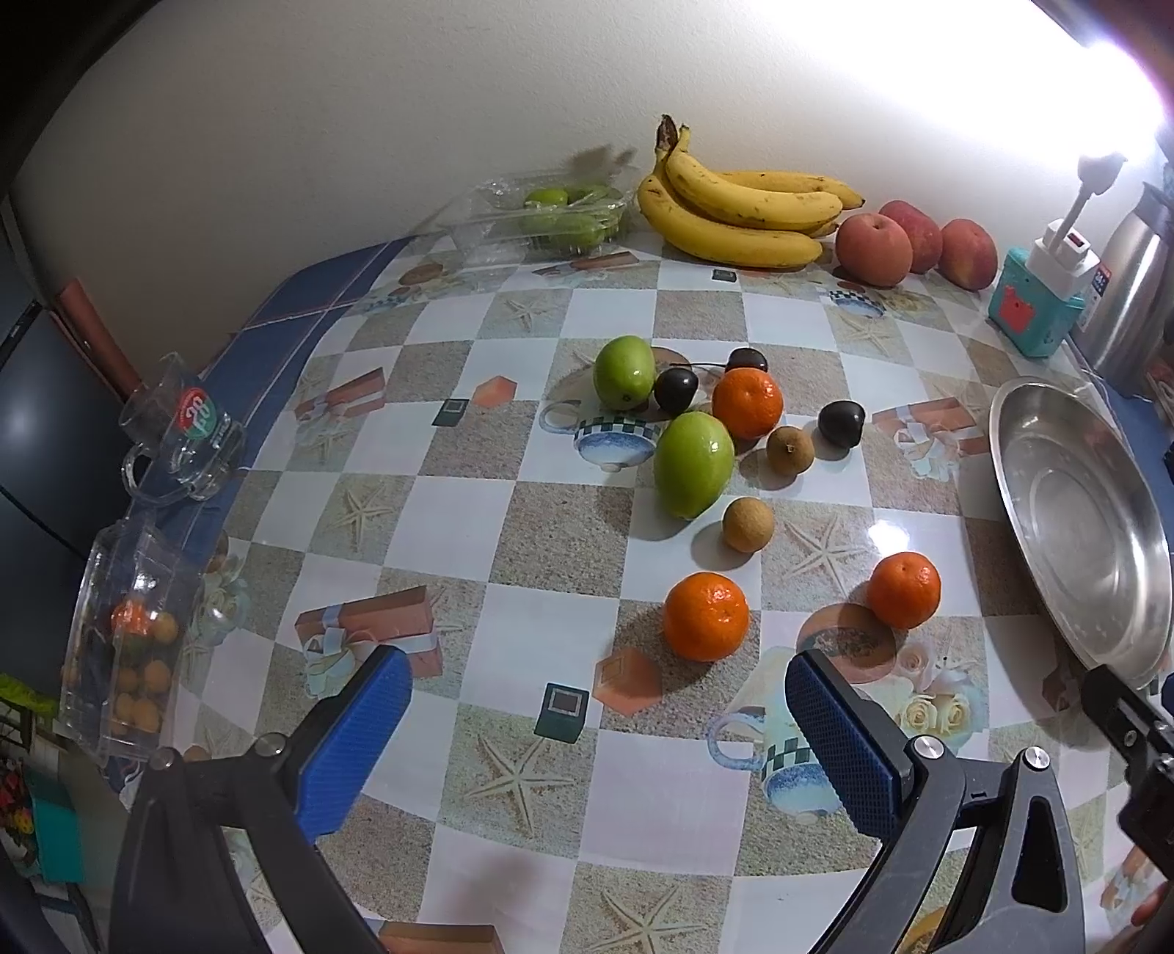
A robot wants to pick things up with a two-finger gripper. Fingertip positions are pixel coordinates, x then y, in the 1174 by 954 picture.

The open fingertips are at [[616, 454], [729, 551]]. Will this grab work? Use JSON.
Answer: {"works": false, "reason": "blocked"}

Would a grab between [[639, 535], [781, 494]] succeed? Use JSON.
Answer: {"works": false, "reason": "slips"}

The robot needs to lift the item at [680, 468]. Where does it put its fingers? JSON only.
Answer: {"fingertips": [[624, 503], [756, 455]]}

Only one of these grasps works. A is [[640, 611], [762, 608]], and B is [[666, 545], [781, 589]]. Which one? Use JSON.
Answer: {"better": "A", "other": "slips"}

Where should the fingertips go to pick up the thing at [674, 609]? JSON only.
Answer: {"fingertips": [[641, 605], [765, 647]]}

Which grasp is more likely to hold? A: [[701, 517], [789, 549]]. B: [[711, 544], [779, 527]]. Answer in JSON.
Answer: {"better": "B", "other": "blocked"}

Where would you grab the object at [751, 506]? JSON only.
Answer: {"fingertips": [[709, 540], [779, 522]]}

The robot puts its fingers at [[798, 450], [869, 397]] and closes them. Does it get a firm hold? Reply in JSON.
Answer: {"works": false, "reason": "blocked"}

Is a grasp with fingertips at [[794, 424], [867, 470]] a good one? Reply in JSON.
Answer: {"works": false, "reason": "slips"}

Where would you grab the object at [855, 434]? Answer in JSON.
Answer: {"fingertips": [[801, 412], [875, 451]]}

